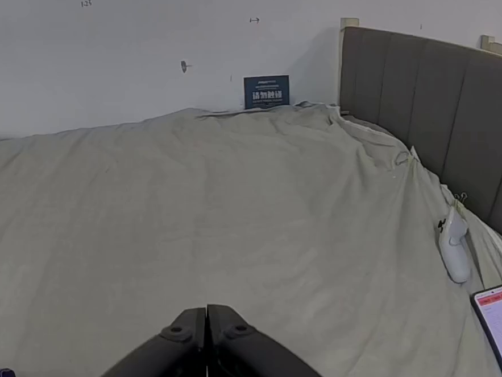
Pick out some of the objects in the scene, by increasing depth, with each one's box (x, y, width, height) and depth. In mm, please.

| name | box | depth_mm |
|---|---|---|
| white handheld controller | [438, 204, 33, 80] | 402 |
| dark blue sign | [244, 75, 47, 34] | 1215 |

